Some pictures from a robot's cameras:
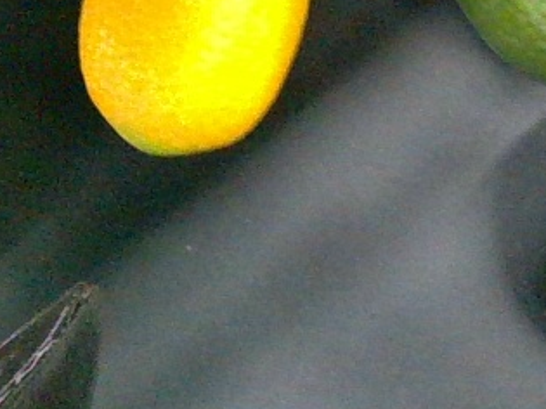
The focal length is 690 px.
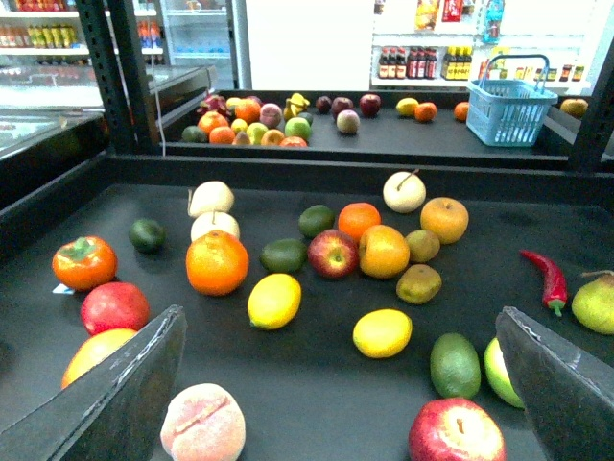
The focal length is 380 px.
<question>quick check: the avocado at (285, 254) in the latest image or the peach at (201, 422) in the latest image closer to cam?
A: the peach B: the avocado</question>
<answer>A</answer>
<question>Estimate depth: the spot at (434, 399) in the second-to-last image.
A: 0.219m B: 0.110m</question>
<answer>A</answer>
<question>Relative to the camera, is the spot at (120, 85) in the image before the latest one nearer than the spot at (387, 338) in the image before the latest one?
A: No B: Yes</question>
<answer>B</answer>
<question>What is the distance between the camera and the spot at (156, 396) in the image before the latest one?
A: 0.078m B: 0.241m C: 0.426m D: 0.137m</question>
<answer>B</answer>
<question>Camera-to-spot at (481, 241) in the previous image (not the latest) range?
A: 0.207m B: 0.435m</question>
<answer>A</answer>
